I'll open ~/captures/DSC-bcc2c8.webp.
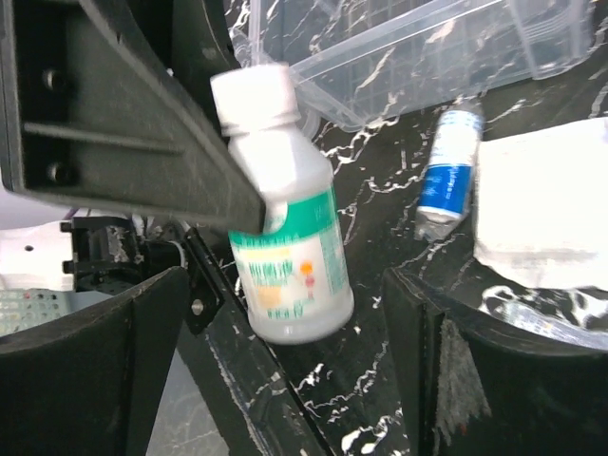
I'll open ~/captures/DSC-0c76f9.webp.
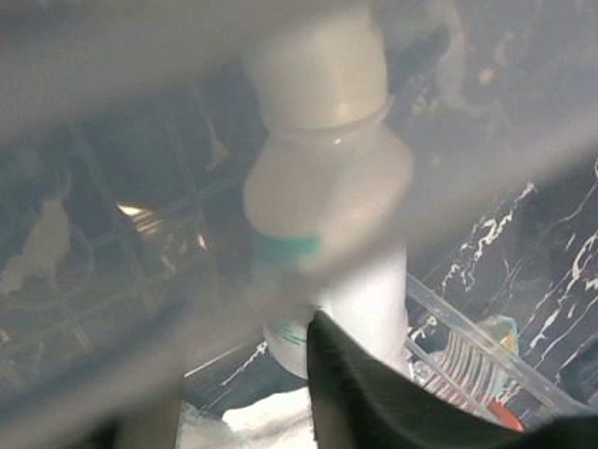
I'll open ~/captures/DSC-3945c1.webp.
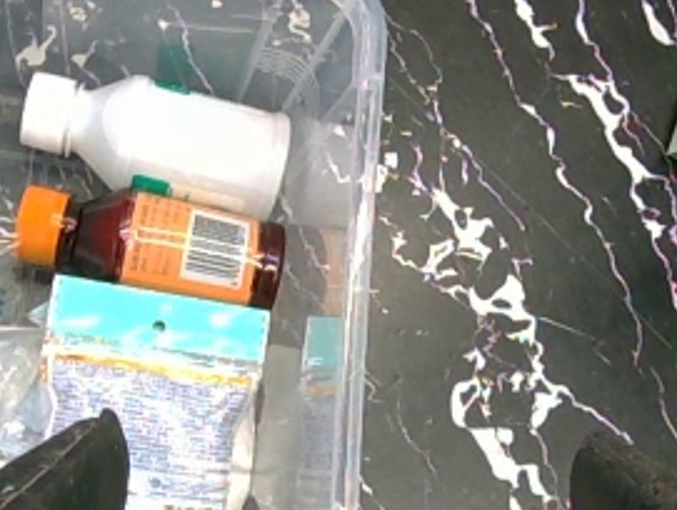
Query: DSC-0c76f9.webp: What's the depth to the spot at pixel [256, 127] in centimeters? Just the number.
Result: 16.1
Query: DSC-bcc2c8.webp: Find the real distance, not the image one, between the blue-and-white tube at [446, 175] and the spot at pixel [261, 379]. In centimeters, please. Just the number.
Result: 28.6
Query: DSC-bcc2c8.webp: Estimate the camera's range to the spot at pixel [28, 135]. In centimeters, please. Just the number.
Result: 11.6
